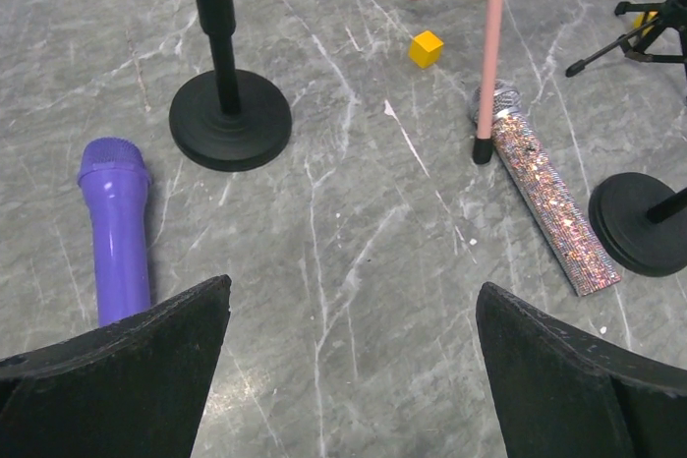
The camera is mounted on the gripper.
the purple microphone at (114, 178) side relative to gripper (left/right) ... left
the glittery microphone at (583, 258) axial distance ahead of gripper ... 143 mm
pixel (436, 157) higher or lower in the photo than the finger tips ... higher
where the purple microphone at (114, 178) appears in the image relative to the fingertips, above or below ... above
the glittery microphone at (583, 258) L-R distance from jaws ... 195 mm to the right
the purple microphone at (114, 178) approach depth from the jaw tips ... 150 mm
